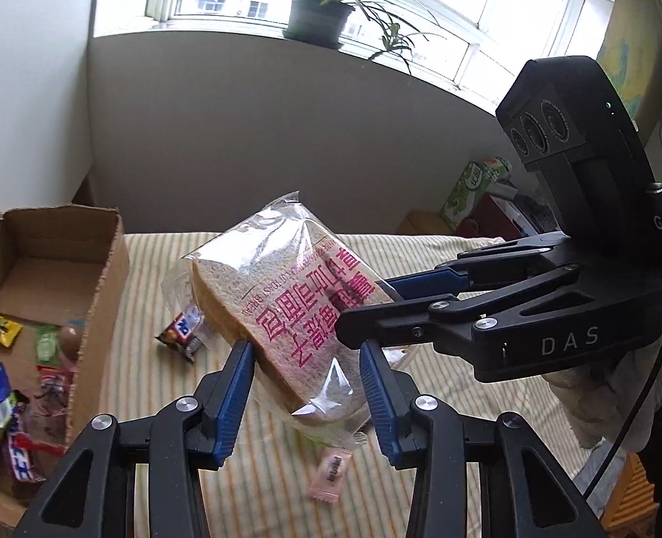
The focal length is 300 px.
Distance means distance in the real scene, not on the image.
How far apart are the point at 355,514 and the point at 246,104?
70.5 centimetres

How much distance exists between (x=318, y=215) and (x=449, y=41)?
53.28 inches

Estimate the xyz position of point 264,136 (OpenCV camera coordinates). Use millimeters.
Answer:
(-152, -313, 638)

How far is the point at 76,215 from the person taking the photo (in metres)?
0.190

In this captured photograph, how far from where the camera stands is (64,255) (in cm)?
20.7

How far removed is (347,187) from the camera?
0.831 meters

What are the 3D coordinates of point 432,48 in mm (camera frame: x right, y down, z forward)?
(581, -1194, 1225)

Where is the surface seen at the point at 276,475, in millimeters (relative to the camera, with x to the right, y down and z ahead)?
(-35, 145, 169)

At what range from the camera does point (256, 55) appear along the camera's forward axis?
48.6 centimetres

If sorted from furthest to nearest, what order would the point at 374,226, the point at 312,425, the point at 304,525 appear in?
the point at 374,226
the point at 304,525
the point at 312,425

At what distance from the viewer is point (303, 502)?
0.523 feet

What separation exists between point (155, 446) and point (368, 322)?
92 millimetres

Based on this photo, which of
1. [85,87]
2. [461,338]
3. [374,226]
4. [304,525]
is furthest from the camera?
[374,226]

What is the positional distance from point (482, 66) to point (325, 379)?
201.5cm

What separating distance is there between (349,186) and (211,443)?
0.822 meters

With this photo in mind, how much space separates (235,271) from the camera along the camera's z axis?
0.120 m

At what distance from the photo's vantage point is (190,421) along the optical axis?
0.219ft

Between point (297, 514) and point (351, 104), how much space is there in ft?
2.460

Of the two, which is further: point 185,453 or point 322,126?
point 322,126

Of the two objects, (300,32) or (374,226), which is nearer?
(300,32)

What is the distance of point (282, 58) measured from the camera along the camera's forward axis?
508 mm

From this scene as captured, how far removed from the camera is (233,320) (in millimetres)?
111

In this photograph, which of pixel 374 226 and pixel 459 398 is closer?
pixel 459 398
